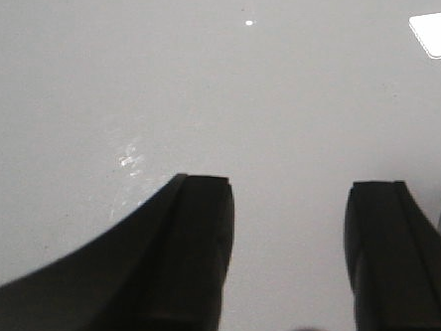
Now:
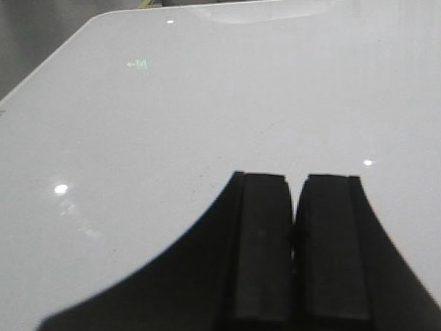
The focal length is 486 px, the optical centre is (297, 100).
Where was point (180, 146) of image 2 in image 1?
[21, 198]
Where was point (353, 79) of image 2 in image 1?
[215, 76]
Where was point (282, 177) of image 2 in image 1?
on the gripper
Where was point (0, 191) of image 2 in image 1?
out of view
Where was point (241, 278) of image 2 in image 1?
on the gripper
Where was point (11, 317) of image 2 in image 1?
out of view
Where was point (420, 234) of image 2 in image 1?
[278, 304]
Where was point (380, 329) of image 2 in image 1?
on the gripper
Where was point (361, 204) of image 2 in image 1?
on the gripper
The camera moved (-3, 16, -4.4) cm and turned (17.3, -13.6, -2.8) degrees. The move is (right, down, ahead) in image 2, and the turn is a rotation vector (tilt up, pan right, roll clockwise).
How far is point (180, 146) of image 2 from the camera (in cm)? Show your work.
Match in image 1: (21, 198)
Lens distortion: small
Corrected for the turn = (21, 198) rotated by (-17.3, 13.6, 2.8) degrees = (131, 335)
Parallax in y = 335 - 146 = 189 px
Pixels from centre = 335 - 100 = 235 px
Depth = (focal length × move down - pixels from centre × move ahead) / parallax = (486 × 16 - 235 × (-4.4)) / 189 = (7776 - (-1034)) / 189 = 8810 / 189 = 46.6 cm
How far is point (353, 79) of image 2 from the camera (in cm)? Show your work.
Match in image 1: (215, 76)
Lens distortion: small
Corrected for the turn = (215, 76) rotated by (-17.3, 13.6, 2.8) degrees = (329, 224)
Parallax in y = 224 - 79 = 145 px
Pixels from centre = 224 - 100 = 124 px
Depth = (focal length × move down - pixels from centre × move ahead) / parallax = (486 × 16 - 124 × (-4.4)) / 145 = (7776 - (-545.6)) / 145 = 8321.6 / 145 = 57.4 cm
